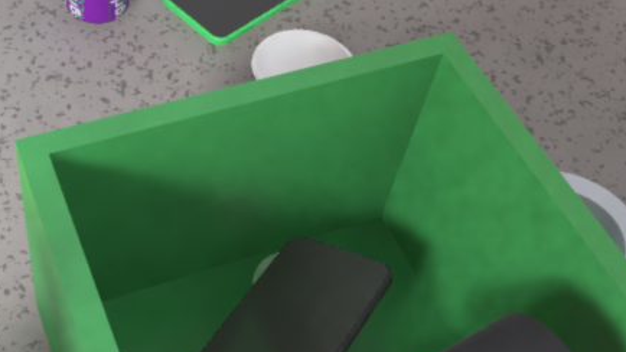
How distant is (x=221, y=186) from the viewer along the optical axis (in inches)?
21.78

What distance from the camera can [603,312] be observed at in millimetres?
483

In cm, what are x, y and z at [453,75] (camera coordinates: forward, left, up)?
(54.2, -7.9, 5.7)

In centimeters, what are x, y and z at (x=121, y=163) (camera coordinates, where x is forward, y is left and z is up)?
(49.1, 10.2, 0.6)

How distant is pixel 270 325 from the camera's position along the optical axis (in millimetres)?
539

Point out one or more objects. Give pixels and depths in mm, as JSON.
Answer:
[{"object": "phone", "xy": [276, 351], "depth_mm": 525}]

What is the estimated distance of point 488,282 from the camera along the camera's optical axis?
57.1 cm

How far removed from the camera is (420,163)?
605 mm

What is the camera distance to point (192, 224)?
572 mm

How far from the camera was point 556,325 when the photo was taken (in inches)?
20.55

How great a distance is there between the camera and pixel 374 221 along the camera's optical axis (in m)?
0.67
